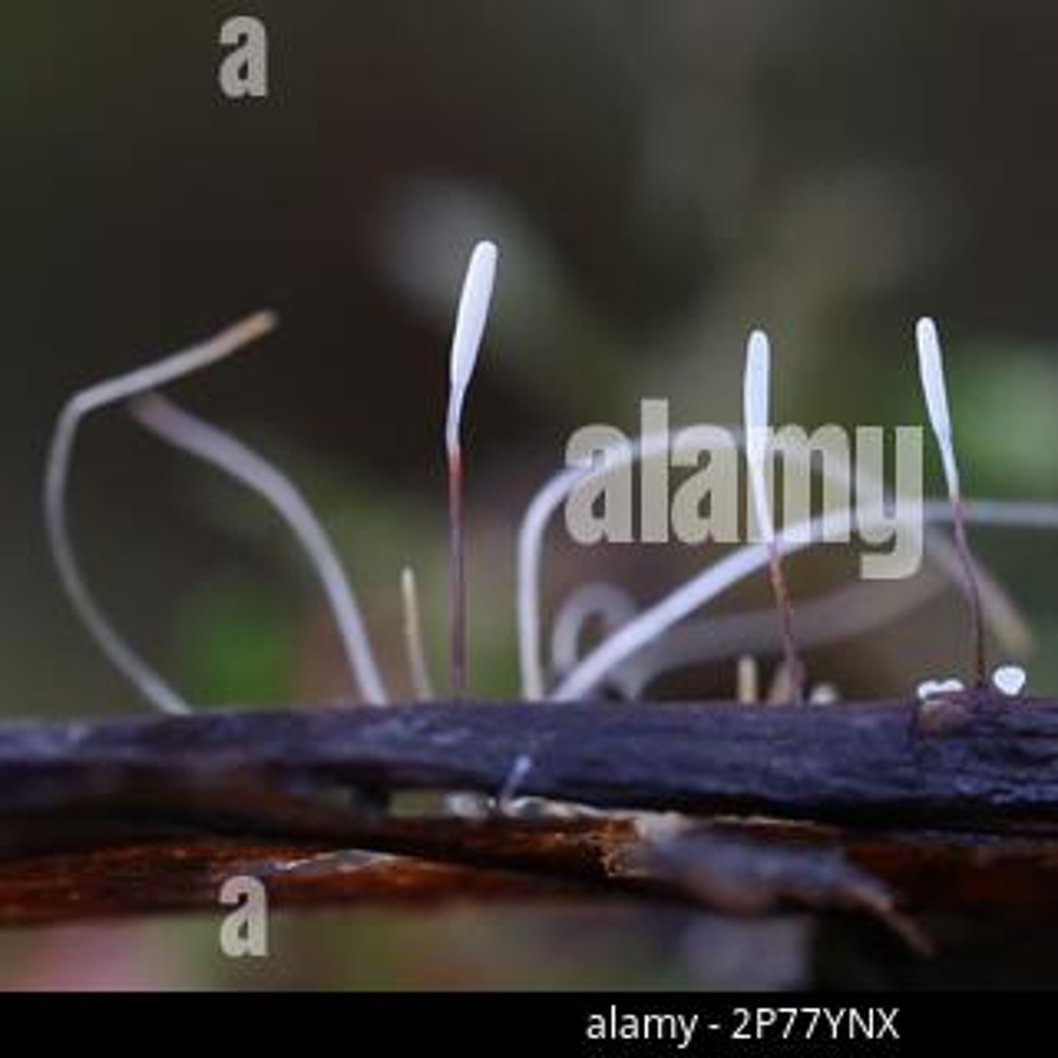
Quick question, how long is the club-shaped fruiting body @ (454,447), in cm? Approximately 1.6 cm.
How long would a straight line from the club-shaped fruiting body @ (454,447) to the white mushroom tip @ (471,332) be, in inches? approx 0.2 in
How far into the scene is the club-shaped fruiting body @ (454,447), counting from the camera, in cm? Roughly 11.3 cm.
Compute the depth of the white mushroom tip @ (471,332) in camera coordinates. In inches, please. The depth is 4.5 in.
